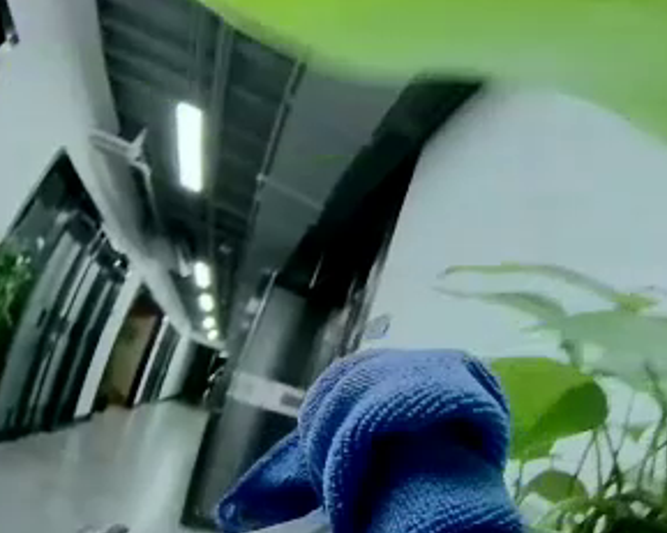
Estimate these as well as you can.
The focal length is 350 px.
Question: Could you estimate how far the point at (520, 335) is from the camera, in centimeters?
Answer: 79.4 cm

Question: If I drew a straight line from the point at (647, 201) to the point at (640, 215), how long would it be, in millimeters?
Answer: 38 mm

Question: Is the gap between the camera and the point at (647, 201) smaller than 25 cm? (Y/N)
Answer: N

